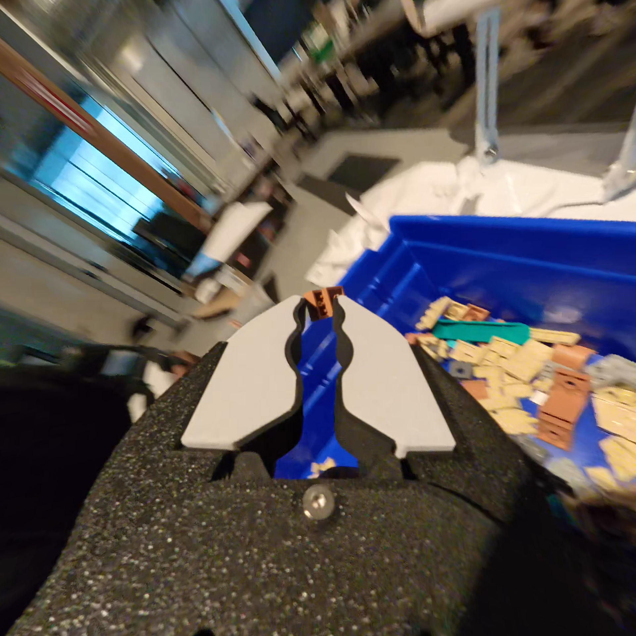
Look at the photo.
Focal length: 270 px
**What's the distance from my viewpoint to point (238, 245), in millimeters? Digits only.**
592

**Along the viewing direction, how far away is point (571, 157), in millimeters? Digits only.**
250

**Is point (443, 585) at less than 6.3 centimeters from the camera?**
yes

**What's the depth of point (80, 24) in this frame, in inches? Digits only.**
136.4

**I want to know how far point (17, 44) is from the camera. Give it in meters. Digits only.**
2.841

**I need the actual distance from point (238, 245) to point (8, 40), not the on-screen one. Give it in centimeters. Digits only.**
461.7

